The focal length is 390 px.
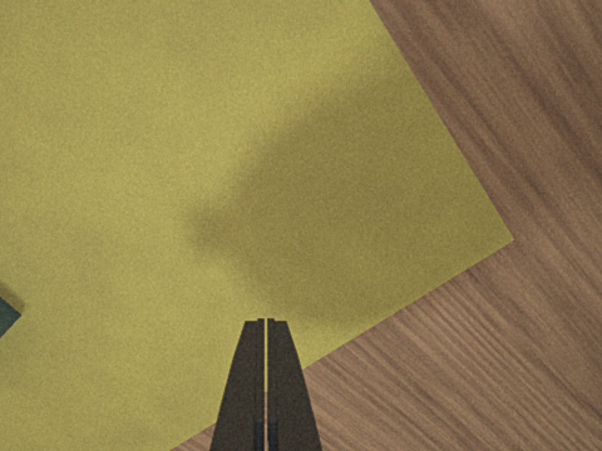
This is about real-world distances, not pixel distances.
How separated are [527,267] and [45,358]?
20.1 cm

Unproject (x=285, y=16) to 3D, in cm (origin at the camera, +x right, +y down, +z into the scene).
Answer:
(-0.5, -6.2, 11.5)

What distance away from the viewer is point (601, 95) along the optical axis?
0.135 metres

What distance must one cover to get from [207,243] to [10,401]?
0.402ft

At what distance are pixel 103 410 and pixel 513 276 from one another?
0.610ft

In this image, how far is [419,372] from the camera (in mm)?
178

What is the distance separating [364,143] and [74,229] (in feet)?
0.353

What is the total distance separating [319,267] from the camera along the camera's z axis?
15.1 cm

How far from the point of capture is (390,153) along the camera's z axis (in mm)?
135

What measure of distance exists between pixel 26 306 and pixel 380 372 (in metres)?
0.151

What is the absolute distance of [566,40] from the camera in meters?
0.127

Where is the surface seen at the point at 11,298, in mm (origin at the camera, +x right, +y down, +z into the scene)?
(-114, 29, 144)

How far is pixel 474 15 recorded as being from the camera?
0.397 feet

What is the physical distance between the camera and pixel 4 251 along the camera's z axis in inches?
5.35

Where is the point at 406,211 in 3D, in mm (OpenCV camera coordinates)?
(38, -5, 144)

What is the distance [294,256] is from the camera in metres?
0.148

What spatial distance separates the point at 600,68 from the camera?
0.131 meters
